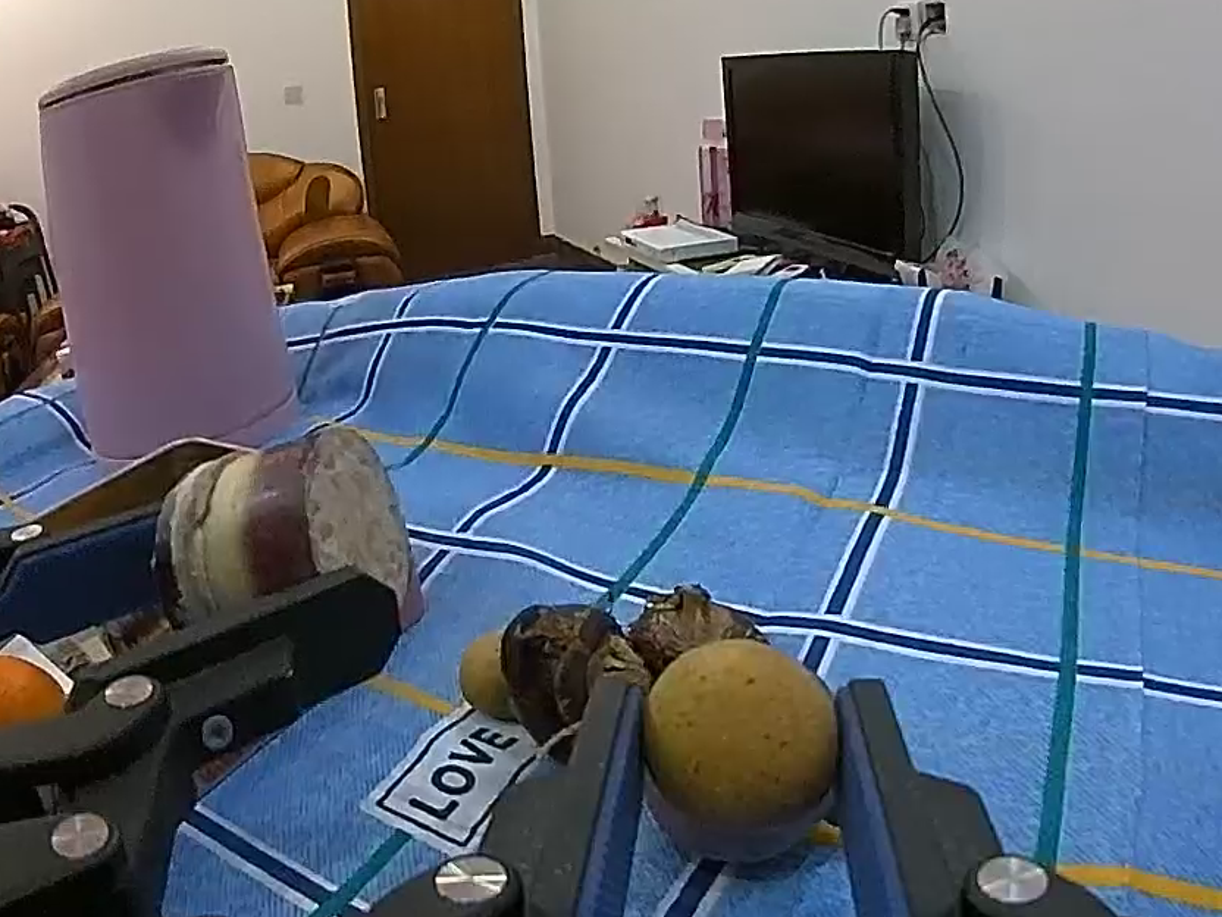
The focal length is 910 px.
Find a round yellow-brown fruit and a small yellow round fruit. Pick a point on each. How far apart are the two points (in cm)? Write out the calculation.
Round yellow-brown fruit: at (739, 720), depth ≈ 11.0 cm
Small yellow round fruit: at (479, 667), depth ≈ 25.0 cm
Offset in the image plane ≈ 7.8 cm
Depth offset = 25.0 − 11.0 = 14.0 cm
Straight-line distance = √(offset in the image plane² + depth offset²) = √(7.8² + 14.0²) = 16.0 cm
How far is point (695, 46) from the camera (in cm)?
266.2
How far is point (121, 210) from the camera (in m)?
0.379
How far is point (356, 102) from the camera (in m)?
3.865
